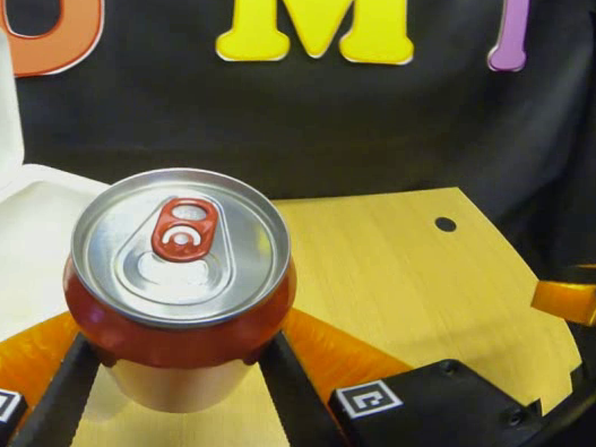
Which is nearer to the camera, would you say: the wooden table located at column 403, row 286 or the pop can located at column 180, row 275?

The pop can.

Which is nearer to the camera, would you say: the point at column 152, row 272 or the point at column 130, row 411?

The point at column 152, row 272.

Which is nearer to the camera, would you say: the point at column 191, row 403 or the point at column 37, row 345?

The point at column 37, row 345.

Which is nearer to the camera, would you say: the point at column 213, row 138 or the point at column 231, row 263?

The point at column 231, row 263.

